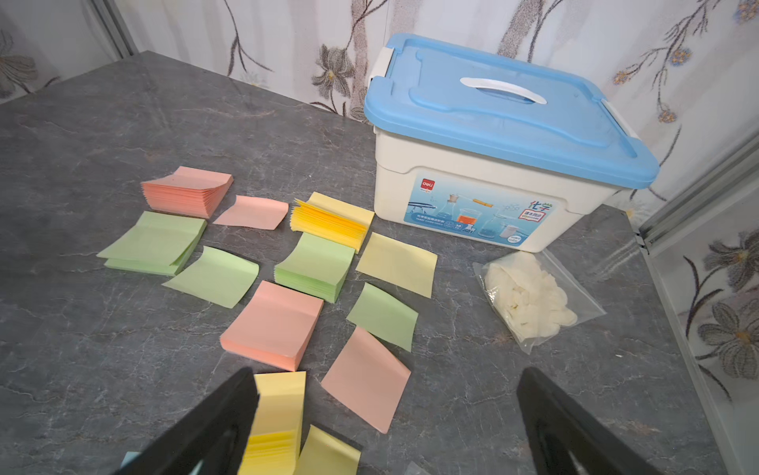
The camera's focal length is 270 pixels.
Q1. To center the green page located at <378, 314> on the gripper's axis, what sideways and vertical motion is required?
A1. left 0.012 m, down 0.147 m

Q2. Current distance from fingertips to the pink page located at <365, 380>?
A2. 0.216 m

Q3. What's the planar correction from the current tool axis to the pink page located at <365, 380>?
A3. left 0.024 m, down 0.173 m

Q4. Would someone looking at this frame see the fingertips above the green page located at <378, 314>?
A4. no

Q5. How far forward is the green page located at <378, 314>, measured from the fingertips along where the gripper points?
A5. 0.192 m

